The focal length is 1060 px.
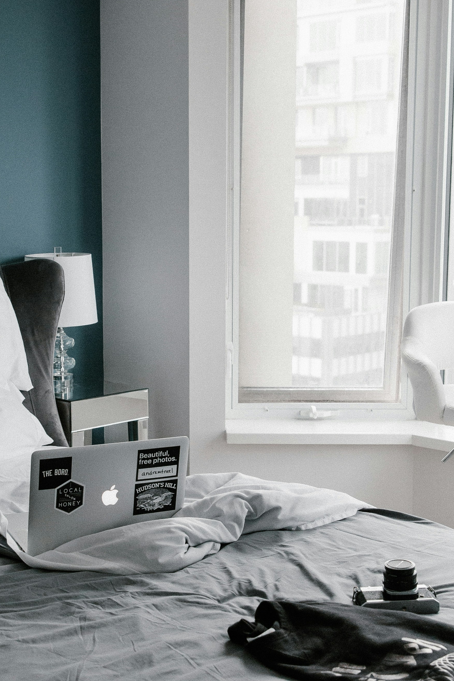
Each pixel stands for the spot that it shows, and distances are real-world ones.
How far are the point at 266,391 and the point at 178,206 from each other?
35.9 inches

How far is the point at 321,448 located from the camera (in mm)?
4368

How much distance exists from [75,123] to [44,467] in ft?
7.79

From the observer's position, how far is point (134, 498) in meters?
2.51

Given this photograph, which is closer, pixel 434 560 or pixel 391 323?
pixel 434 560

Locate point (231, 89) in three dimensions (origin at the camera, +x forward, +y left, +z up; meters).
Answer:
(4.43, -0.02, 1.05)

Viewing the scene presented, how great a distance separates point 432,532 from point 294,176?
7.11 feet

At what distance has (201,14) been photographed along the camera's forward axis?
409 cm

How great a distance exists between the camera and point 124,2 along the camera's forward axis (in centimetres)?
432

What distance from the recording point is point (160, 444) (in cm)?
250

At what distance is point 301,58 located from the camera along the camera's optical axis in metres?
4.44

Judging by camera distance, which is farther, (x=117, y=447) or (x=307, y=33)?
(x=307, y=33)

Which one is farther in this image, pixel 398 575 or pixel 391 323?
pixel 391 323

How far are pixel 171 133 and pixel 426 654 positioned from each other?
9.07ft

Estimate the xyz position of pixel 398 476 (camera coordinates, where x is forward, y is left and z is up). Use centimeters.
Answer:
(442, -71, -56)

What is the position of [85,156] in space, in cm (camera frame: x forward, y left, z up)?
(442, 60, 77)

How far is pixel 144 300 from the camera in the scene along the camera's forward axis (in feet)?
14.3

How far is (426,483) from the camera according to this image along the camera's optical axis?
4399 millimetres

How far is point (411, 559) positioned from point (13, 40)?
267 cm

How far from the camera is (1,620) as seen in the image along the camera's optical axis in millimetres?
2058

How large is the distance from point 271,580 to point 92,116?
8.75 feet
